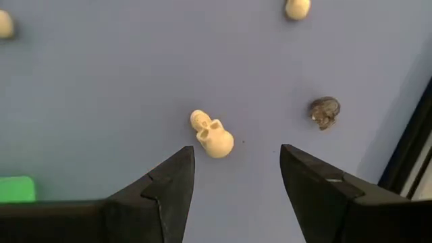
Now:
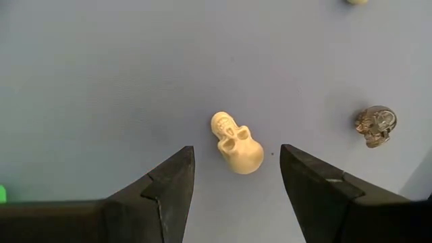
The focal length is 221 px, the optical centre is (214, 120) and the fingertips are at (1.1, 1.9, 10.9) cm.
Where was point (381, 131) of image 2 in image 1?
[327, 116]
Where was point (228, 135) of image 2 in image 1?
[203, 127]
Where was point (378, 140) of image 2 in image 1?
[327, 123]
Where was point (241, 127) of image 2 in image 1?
[213, 120]
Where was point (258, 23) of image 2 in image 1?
[220, 39]
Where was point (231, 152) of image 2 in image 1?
[206, 139]
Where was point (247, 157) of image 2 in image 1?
[220, 144]
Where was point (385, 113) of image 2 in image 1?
[330, 101]
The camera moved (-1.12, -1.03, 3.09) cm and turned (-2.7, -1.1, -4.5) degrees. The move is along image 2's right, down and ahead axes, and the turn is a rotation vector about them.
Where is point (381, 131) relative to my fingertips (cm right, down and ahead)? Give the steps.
Match in image 1: (327, 116)
Lens distortion: small
Corrected for the turn = (327, 116) rotated by (2.7, 1.1, 4.5) degrees = (333, 115)
Parallax in x = 333 - 381 = -48 px
Pixels from centre = 333 - 214 = 119 px
Depth = (focal length * move right - pixels from centre * move ahead) / parallax = (221 * (-1.12) - 119 * 3.09) / (-48) = (-247.52 - 367.71) / (-48) = -615.23 / (-48) = 12.8 cm
Right of the camera = (x - centre x) * depth / focal length = (381 - 214) * 12.8 / 221 = 9.7 cm
Down from the camera = (y - centre y) * depth / focal length = (131 - 120) * 12.8 / 221 = 0.6 cm
Offset = (right, down, depth) - fingertips = (9.7, 0.6, 12.8) - (1.1, 1.9, 10.9) = (8.6, -1.3, 1.9) cm
Between the fingers? no
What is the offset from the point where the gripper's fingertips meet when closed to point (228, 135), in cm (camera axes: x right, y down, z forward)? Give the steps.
Match in image 1: (203, 127)
Lens distortion: small
Corrected for the turn = (203, 127) rotated by (2.7, 1.1, 4.5) degrees = (207, 116)
Parallax in x = 207 - 228 = -21 px
Pixels from centre = 207 - 214 = -7 px
Depth = (focal length * move right - pixels from centre * move ahead) / parallax = (221 * (-1.12) - (-7) * 3.09) / (-21) = (-247.52 - (-21.63)) / (-21) = -225.89 / (-21) = 10.8 cm
Right of the camera = (x - centre x) * depth / focal length = (228 - 214) * 10.8 / 221 = 0.7 cm
Down from the camera = (y - centre y) * depth / focal length = (135 - 120) * 10.8 / 221 = 0.7 cm
Offset = (right, down, depth) - fingertips = (0.7, 0.7, 10.8) - (1.1, 1.9, 10.9) = (-0.4, -1.2, -0.1) cm
Between the fingers? maybe
